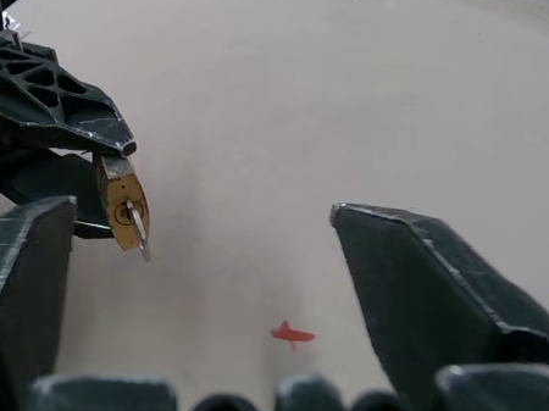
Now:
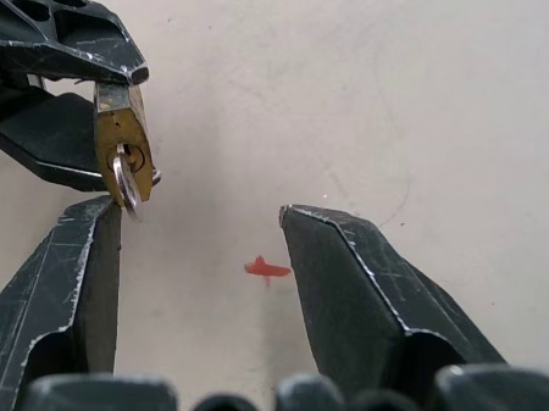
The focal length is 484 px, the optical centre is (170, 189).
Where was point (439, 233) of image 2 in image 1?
hidden
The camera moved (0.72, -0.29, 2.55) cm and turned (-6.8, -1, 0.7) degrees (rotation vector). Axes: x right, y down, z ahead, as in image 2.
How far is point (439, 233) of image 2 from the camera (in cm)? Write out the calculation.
In image 1: hidden, so can't triangulate
Depth by eye ~ 15.3 cm
